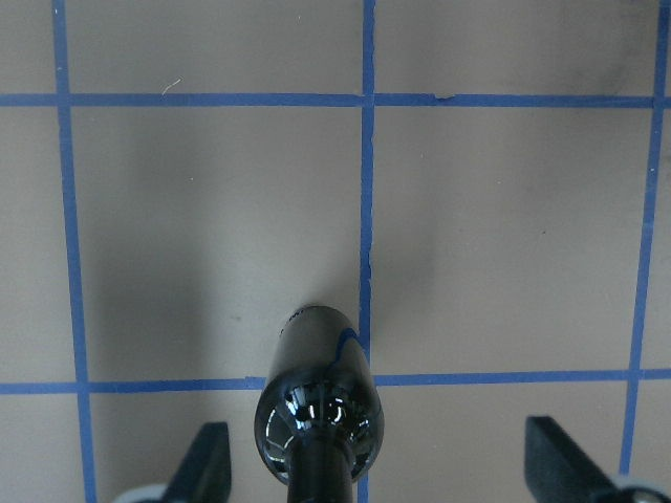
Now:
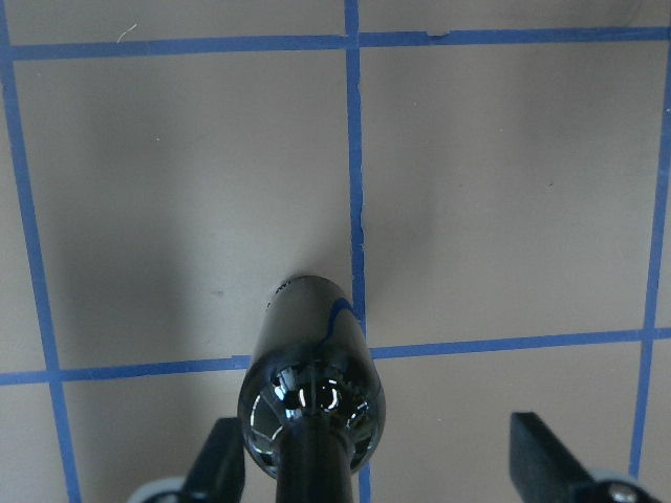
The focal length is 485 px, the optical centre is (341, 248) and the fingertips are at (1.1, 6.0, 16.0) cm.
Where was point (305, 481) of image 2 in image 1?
[312, 486]
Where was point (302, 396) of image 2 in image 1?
[312, 410]
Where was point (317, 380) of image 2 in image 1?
[325, 398]
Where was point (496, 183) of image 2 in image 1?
[494, 230]
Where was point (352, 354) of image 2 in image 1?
[357, 377]
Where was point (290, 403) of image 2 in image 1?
[301, 416]
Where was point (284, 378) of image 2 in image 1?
[296, 395]
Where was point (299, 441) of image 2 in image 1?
[308, 450]
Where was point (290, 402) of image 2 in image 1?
[301, 415]
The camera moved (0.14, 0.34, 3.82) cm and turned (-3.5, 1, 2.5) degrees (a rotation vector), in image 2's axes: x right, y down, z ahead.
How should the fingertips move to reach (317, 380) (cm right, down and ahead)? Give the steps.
In image 1: (325, 398)
Lens distortion: small
With the camera's turn undone = (325, 398) rotated by (3.5, -1, -2.5) degrees = (323, 367)
Shift in y = 367 − 380 = -13 px
Pixels from centre = 367 − 248 = 119 px
Depth = (focal length × move down − pixels from centre × move ahead) ÷ shift = (485 × 0.34 − 119 × 3.82) ÷ (-13) = (164.9 − 454.58) ÷ (-13) = -289.68 ÷ (-13) = 22.3 cm
Right of the camera = (x − centre x) × depth ÷ focal length = (317 − 341) × 22.3 ÷ 485 = -1.1 cm
Down from the camera = (y − centre y) × depth ÷ focal length = (380 − 248) × 22.3 ÷ 485 = 6.1 cm
Offset = (right, down, depth) − fingertips = (-1.1, 6.1, 22.3) − (1.1, 6.0, 16.0) = (-2.2, 0.1, 6.3) cm
Between the fingers? no
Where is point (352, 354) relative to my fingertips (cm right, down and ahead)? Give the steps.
In image 1: (357, 377)
Lens distortion: small
With the camera's turn undone = (357, 377) rotated by (3.5, -1, -2.5) degrees = (353, 345)
Shift in y = 345 − 354 = -9 px, too small to triangulate
Estimated depth ≈ 23.8 cm
Right of the camera = (x − centre x) × depth ÷ focal length = (352 − 341) × 23.8 ÷ 485 = 0.5 cm
Down from the camera = (y − centre y) × depth ÷ focal length = (354 − 248) × 23.8 ÷ 485 = 5.2 cm
Offset = (right, down, depth) − fingertips = (0.5, 5.2, 23.8) − (1.1, 6.0, 16.0) = (-0.6, -0.8, 7.8) cm
Between the fingers? no
